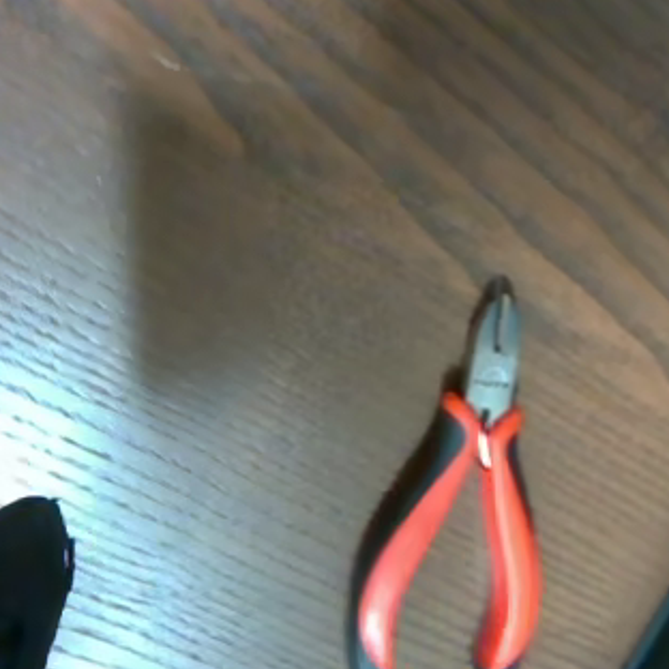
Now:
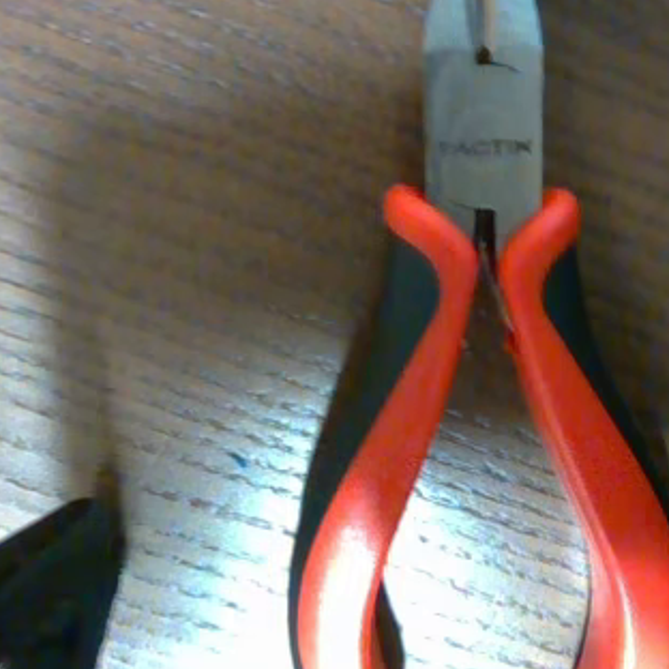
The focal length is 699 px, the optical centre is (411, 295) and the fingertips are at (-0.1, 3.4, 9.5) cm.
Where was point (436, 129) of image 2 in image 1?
[474, 374]
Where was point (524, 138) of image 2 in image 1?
[507, 381]
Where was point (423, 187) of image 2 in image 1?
[463, 396]
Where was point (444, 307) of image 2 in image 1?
[466, 448]
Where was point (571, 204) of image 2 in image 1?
[524, 416]
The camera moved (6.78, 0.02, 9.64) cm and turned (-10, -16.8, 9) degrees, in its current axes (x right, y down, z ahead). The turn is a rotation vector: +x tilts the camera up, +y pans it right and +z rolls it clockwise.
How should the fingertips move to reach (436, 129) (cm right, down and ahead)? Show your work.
Match in image 1: (474, 374)
Lens distortion: small
Without the rotation = (474, 374) rotated by (10, 16.8, -9) degrees = (695, 224)
Parallax in x = 695 - 436 = 259 px
Pixels from centre = 695 - 411 = 284 px
Depth = (focal length · move right - pixels from centre · move ahead) / parallax = (699 · 6.78 - 284 · 9.64) / 259 = (4739.22 - 2737.76) / 259 = 2001.46 / 259 = 7.7 cm
Right of the camera = (x - centre x) · depth / focal length = (436 - 411) · 7.7 / 699 = 0.3 cm
Down from the camera = (y - centre y) · depth / focal length = (129 - 295) · 7.7 / 699 = -1.8 cm
Offset = (right, down, depth) - fingertips = (0.3, -1.8, 7.7) - (-0.1, 3.4, 9.5) = (0.4, -5.2, -1.8) cm
Between the fingers? no
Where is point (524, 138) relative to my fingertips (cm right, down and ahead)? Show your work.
Match in image 1: (507, 381)
Lens distortion: small
Without the rotation = (507, 381) rotated by (10, 16.8, -9) degrees = (734, 226)
Parallax in x = 734 - 524 = 210 px
Pixels from centre = 734 - 411 = 323 px
Depth = (focal length · move right - pixels from centre · move ahead) / parallax = (699 · 6.78 - 323 · 9.64) / 210 = (4739.22 - 3113.72) / 210 = 1625.5 / 210 = 7.7 cm
Right of the camera = (x - centre x) · depth / focal length = (524 - 411) · 7.7 / 699 = 1.2 cm
Down from the camera = (y - centre y) · depth / focal length = (138 - 295) · 7.7 / 699 = -1.7 cm
Offset = (right, down, depth) - fingertips = (1.2, -1.7, 7.7) - (-0.1, 3.4, 9.5) = (1.3, -5.1, -1.8) cm
Between the fingers? no
